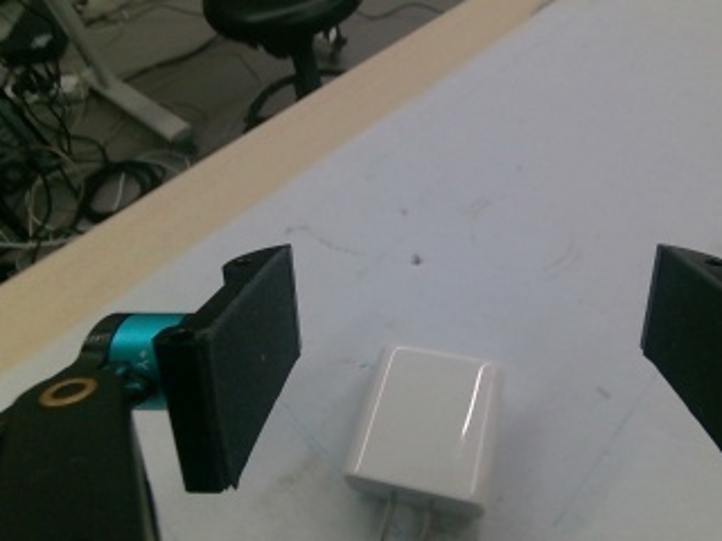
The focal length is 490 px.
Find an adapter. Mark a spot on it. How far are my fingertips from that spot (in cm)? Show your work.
Where the fingertips would meet: at (470, 303), depth ≈ 11.4 cm
Adapter: at (425, 442), depth ≈ 15.9 cm
Forward = object depth - fingertip depth = 15.9 - 11.4 = 4.5 cm
Right of the fingertips ≈ -1.1 cm
Down from the fingertips ≈ 4.9 cm
Distance = √(forward² + right² + down²) = √(4.5² + (-1.1)² + 4.9²) = 6.7 cm
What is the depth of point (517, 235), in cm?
24.4
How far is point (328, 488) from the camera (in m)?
0.178
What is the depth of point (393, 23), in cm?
154.2
